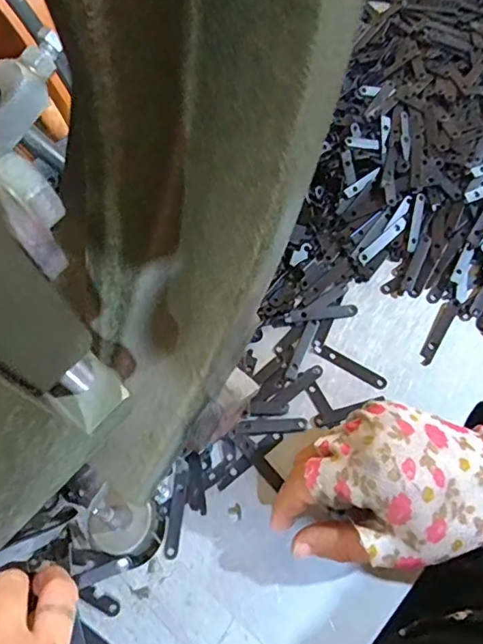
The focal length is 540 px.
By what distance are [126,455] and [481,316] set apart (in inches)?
11.55

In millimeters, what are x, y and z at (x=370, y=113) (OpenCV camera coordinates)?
(108, -175, 445)

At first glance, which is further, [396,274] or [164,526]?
[396,274]

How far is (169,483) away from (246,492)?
5.0cm

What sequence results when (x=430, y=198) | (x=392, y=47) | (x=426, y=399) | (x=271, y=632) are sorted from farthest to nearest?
(x=392, y=47)
(x=430, y=198)
(x=426, y=399)
(x=271, y=632)

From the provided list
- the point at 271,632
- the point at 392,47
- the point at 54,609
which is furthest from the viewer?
the point at 392,47

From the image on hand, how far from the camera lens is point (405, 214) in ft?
1.35

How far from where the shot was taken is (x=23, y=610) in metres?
0.28

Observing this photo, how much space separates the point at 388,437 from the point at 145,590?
176 mm

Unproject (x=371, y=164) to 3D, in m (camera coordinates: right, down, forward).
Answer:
(0.103, -0.126, 0.423)

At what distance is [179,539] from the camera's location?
0.34m

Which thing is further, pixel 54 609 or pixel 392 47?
pixel 392 47

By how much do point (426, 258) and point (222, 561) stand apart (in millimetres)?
256

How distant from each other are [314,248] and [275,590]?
234 millimetres

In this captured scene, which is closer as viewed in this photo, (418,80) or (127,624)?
(127,624)

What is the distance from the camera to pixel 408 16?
497mm

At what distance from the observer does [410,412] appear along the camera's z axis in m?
0.30

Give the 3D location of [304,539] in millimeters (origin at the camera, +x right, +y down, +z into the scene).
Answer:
(34, 116, 293)

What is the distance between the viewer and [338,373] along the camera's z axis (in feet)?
1.23

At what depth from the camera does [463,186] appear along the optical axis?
0.41 metres

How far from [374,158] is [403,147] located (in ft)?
0.09

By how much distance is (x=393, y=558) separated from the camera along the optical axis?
27.3 centimetres

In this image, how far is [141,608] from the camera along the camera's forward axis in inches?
12.85
